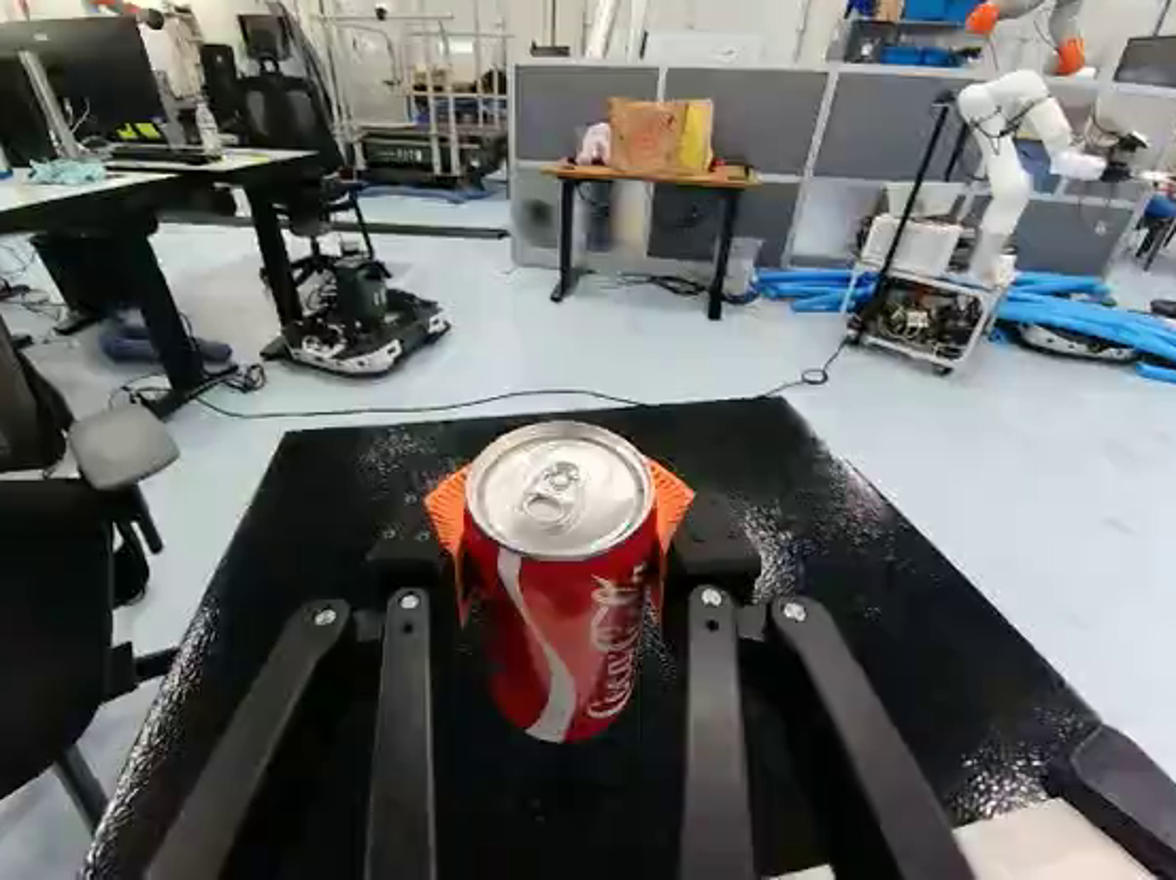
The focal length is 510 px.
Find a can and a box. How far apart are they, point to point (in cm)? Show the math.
Can: at (562, 528), depth ~ 12.7 cm
Box: at (660, 137), depth ~ 209.9 cm
Offset across the image ~ 116.7 cm
Depth offset = 209.9 - 12.7 = 197.2 cm
Total distance = sqrt(offset across the image**2 + depth offset**2) = sqrt(116.7**2 + 197.2**2) = 229.1 cm
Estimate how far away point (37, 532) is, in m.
0.717
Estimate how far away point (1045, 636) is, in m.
1.183
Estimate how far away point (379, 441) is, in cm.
42.4
